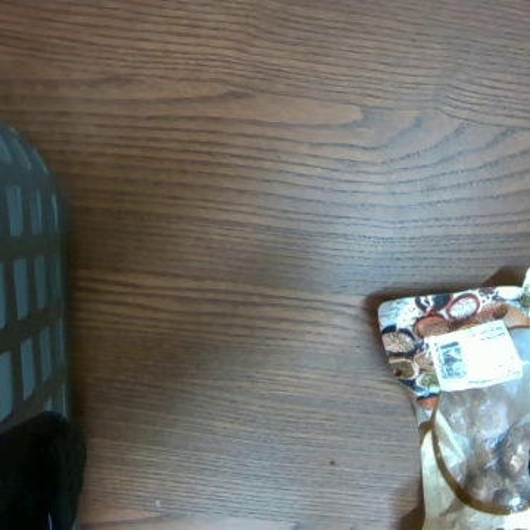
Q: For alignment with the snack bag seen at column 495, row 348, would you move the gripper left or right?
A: right
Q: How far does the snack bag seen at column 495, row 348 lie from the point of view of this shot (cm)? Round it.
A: approximately 29 cm
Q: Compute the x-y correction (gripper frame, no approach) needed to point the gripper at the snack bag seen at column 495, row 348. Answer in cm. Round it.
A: 11 cm right, then 10 cm down
